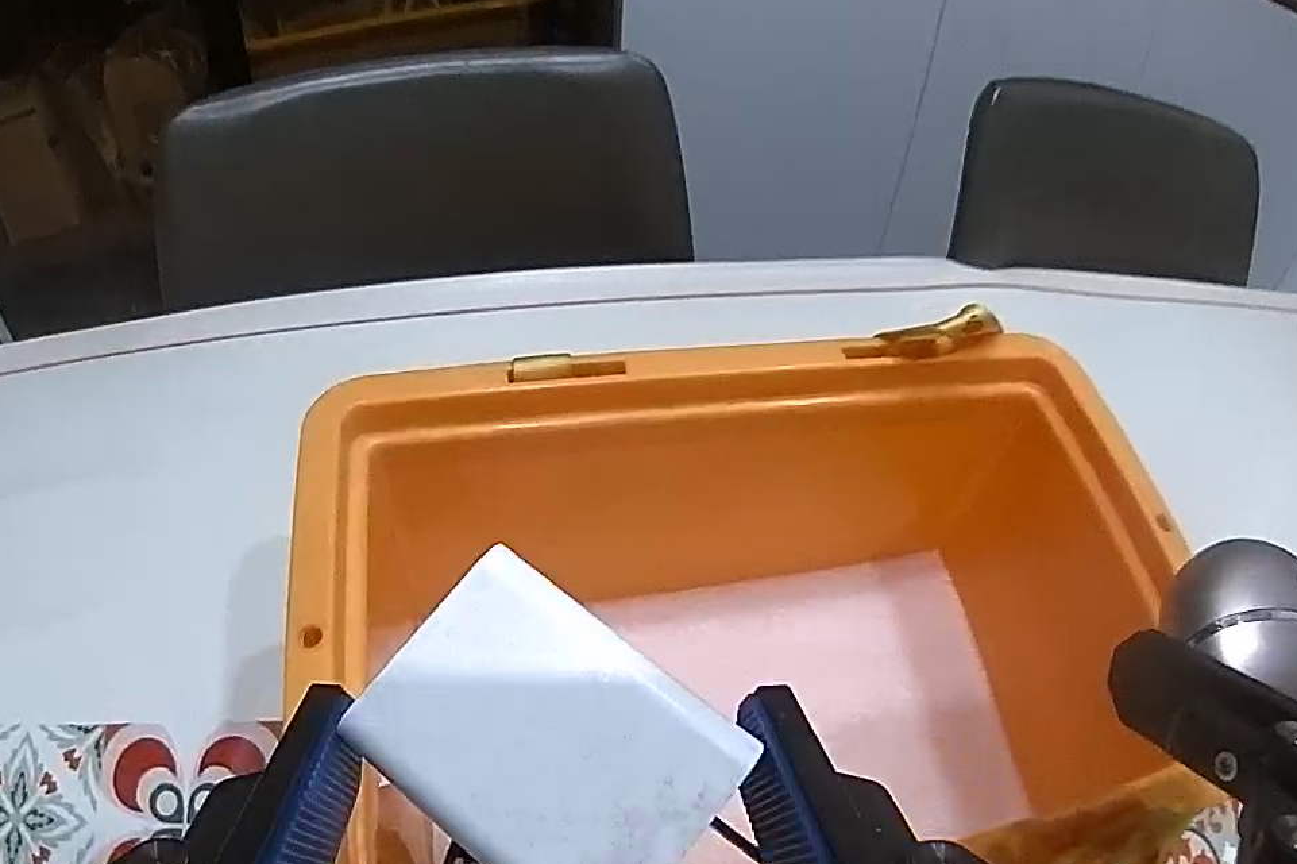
- The orange box seen at x=771, y=510 is the goal; which way does the white block seen at x=524, y=724 move relative to the camera: farther or closer?
A. closer
B. farther
- B. farther
- With the gripper camera view in mind, would the white block seen at x=524, y=724 be narrower than 19 mm?
A. No
B. Yes
- A. No
- In the photo, is the orange box seen at x=771, y=510 further right or further left than the white block seen at x=524, y=724?
A. right
B. left
- A. right
- Against the white block seen at x=524, y=724, is the orange box seen at x=771, y=510 down or up in the picture?
A. up
B. down
- A. up
